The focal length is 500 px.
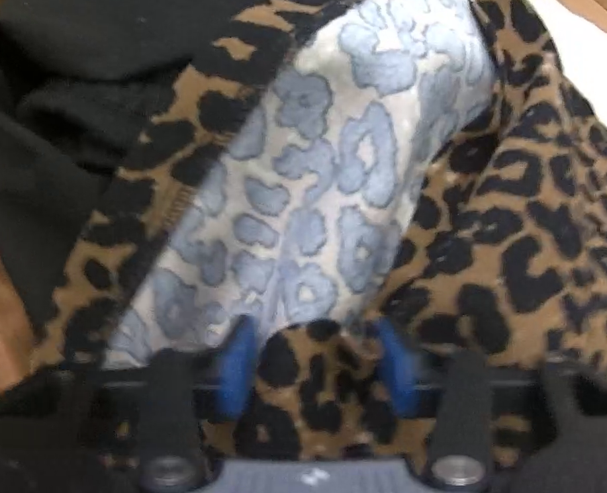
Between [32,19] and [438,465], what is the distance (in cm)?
18.6

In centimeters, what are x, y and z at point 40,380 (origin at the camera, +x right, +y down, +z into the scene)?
(-5.1, 2.7, 8.3)

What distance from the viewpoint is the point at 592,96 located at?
0.402 m

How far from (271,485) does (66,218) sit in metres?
0.124

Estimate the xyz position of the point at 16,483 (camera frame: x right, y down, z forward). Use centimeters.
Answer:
(-4.0, 3.4, 5.4)

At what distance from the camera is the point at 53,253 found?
6.08 inches

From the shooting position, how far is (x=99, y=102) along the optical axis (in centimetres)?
15.3

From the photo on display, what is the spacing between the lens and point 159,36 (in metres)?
0.161

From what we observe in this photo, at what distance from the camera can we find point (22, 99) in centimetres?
15.4

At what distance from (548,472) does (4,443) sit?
81mm

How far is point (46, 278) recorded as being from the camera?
15.5 cm

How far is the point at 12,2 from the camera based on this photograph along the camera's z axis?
0.149 m

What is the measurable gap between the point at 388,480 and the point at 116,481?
0.037 m

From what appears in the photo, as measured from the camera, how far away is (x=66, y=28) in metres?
0.152

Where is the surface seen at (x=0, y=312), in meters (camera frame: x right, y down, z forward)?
(-0.113, 0.026, 0.158)

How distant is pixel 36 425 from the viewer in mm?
68

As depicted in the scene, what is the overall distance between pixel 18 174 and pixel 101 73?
1.82 inches

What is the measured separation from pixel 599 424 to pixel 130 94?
0.161m
